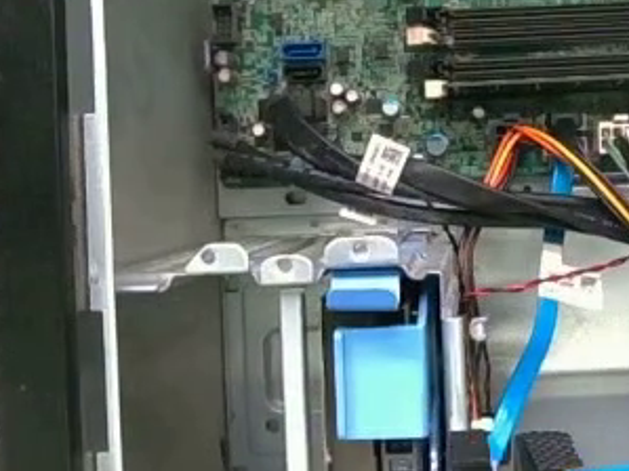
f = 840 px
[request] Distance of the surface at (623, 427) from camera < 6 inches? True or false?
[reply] false
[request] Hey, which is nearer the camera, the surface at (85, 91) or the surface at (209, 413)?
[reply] the surface at (85, 91)
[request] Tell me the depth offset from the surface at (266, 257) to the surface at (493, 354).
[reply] approx. 5.5 inches
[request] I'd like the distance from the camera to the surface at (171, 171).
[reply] approx. 11.8 inches
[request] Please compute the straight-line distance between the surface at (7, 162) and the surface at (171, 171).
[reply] approx. 4.2 inches
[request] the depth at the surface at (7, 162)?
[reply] approx. 7.7 inches
